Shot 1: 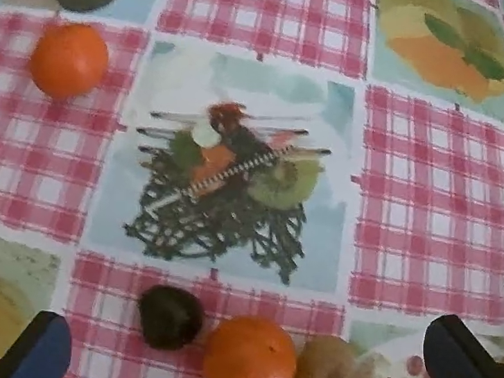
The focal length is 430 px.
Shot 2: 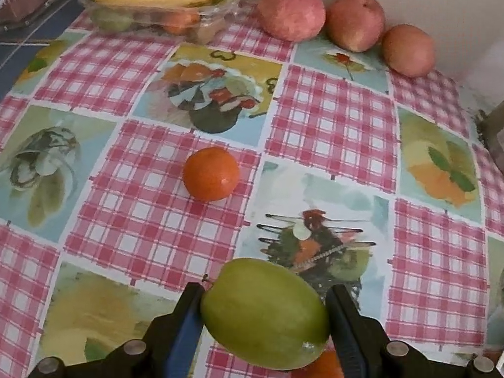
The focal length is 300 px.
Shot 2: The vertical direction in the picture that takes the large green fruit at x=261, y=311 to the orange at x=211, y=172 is up.
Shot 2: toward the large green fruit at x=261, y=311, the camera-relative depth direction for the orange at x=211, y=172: closer
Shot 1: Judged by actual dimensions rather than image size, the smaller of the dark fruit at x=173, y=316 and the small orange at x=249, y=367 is the dark fruit.
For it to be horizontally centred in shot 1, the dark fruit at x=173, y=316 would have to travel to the right.
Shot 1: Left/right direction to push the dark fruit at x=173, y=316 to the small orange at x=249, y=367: right.
